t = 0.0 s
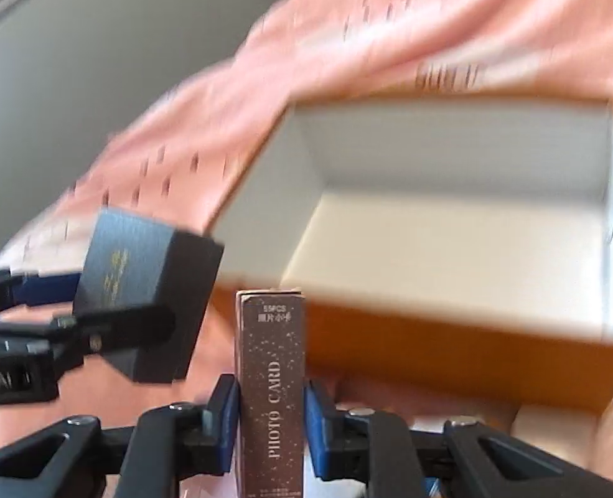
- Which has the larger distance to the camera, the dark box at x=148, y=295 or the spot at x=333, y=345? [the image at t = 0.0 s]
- The spot at x=333, y=345
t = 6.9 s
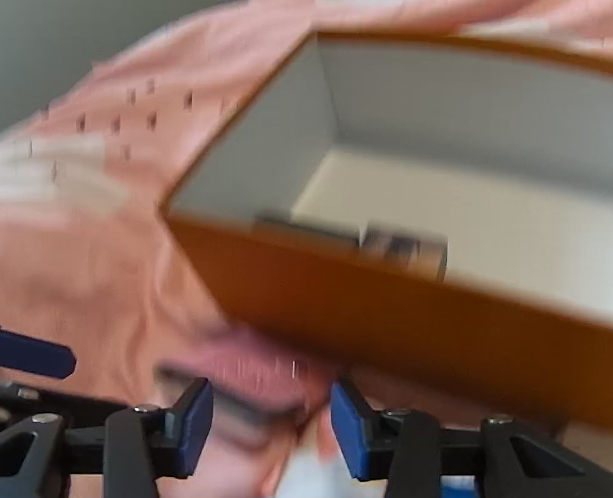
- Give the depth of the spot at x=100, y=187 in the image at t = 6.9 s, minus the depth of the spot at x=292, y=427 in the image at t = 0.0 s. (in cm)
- 24.6 centimetres
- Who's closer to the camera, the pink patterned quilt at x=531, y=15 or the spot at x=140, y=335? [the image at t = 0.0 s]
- The spot at x=140, y=335
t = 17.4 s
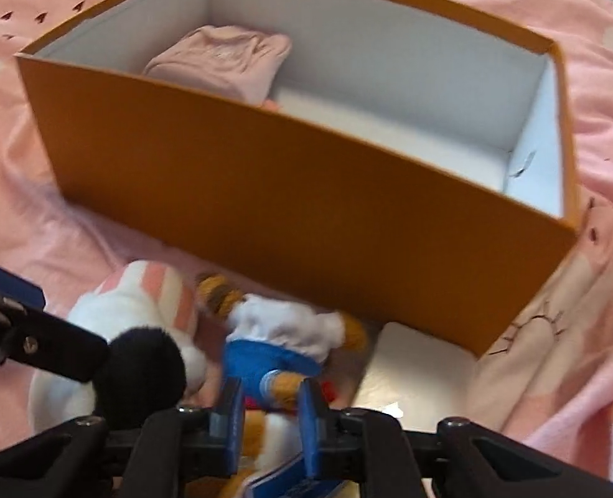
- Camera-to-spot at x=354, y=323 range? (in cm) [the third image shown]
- 21.6 centimetres
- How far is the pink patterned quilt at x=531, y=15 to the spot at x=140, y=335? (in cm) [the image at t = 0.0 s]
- 54.8 centimetres
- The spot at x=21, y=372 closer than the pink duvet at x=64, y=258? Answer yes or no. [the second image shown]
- Yes
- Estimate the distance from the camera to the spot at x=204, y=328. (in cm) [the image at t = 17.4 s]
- 22.8 centimetres
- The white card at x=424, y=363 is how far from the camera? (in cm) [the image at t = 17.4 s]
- 22.7 centimetres
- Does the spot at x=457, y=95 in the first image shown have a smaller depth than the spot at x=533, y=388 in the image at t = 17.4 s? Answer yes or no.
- No
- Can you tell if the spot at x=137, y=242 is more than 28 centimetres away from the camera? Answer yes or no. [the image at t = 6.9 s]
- Yes
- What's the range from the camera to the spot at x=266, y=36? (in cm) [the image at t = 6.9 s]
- 51.2 centimetres
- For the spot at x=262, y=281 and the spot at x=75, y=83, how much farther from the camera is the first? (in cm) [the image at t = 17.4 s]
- 5.7 centimetres
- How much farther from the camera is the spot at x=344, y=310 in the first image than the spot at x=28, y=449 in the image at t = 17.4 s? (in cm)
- 19.3 centimetres
